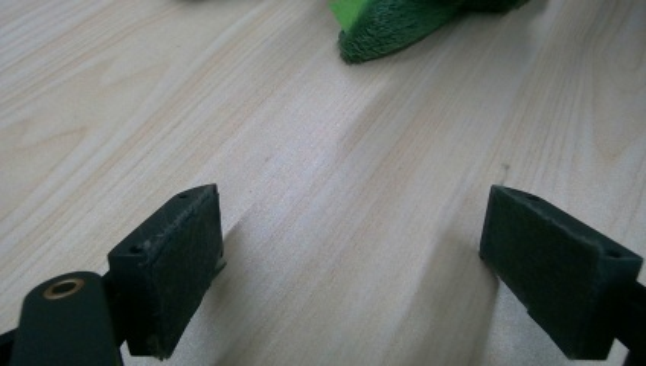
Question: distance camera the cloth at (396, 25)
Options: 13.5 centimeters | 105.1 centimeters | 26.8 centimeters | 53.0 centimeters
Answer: 13.5 centimeters

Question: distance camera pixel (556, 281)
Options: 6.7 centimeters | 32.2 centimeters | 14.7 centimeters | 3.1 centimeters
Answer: 6.7 centimeters

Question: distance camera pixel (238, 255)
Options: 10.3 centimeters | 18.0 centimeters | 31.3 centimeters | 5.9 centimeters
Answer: 10.3 centimeters

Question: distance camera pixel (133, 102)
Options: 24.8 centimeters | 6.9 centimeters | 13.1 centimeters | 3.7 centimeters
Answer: 13.1 centimeters

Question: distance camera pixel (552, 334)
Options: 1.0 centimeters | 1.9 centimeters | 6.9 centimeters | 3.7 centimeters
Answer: 6.9 centimeters

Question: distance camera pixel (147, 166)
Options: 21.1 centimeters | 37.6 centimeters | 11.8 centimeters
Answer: 11.8 centimeters

